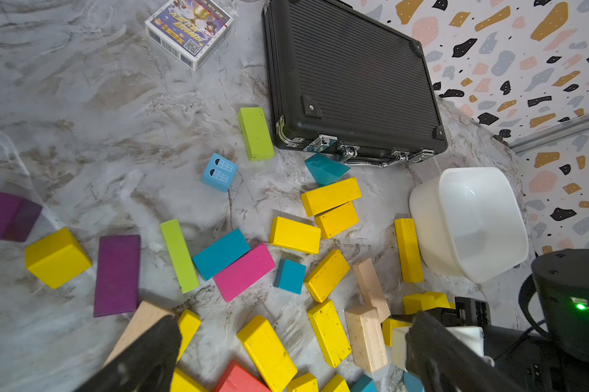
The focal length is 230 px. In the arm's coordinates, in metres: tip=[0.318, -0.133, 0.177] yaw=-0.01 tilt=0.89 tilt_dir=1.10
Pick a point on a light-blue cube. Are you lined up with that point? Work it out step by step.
Light-blue cube: pixel (221, 169)
Where the gripper would land if it went straight down: (216, 293)
Error right in the picture ≈ -0.010 m (measured in the arm's xy plane; from this camera angle, the point appears right of the landing spot)
Error up in the picture ≈ 0.116 m
Picture right, in the arm's axes = (cos(yaw), sin(yaw)) = (cos(-0.01), sin(-0.01)) = (1.000, -0.010)
Picture up, in the arm's axes = (-sin(yaw), cos(yaw)) = (0.010, 1.000)
Move = error right × picture right + error up × picture up = -0.010 × (1.000, -0.010) + 0.116 × (0.010, 1.000) = (-0.009, 0.116) m
Target = tip + move = (0.318, -0.133) + (-0.009, 0.116) = (0.309, -0.017) m
Length of the move = √((-0.009)² + 0.116²) = 0.116 m
Lined up (within 0.02 m)? 0.116 ≥ 0.02, so no
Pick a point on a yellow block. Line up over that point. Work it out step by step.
Yellow block: pixel (260, 341)
Where the gripper would land if it went straight down: (216, 293)
Error right in the picture ≈ 0.038 m
Error up in the picture ≈ -0.039 m
Picture right, in the arm's axes = (cos(yaw), sin(yaw)) = (cos(-0.01), sin(-0.01)) = (1.000, -0.010)
Picture up, in the arm's axes = (-sin(yaw), cos(yaw)) = (0.010, 1.000)
Move = error right × picture right + error up × picture up = 0.038 × (1.000, -0.010) + (-0.039) × (0.010, 1.000) = (0.038, -0.039) m
Target = tip + move = (0.318, -0.133) + (0.038, -0.039) = (0.356, -0.172) m
Length of the move = √(0.038² + (-0.039)²) = 0.054 m
Lined up before moving (within 0.02 m)? 0.054 ≥ 0.02, so no
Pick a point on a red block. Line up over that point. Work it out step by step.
Red block: pixel (235, 375)
Where the gripper would land if it went straight down: (216, 293)
Error right in the picture ≈ 0.021 m
Error up in the picture ≈ -0.066 m
Picture right, in the arm's axes = (cos(yaw), sin(yaw)) = (cos(-0.01), sin(-0.01)) = (1.000, -0.010)
Picture up, in the arm's axes = (-sin(yaw), cos(yaw)) = (0.010, 1.000)
Move = error right × picture right + error up × picture up = 0.021 × (1.000, -0.010) + (-0.066) × (0.010, 1.000) = (0.020, -0.066) m
Target = tip + move = (0.318, -0.133) + (0.020, -0.066) = (0.338, -0.199) m
Length of the move = √(0.020² + (-0.066)²) = 0.069 m
Lined up before moving (within 0.02 m)? 0.069 ≥ 0.02, so no
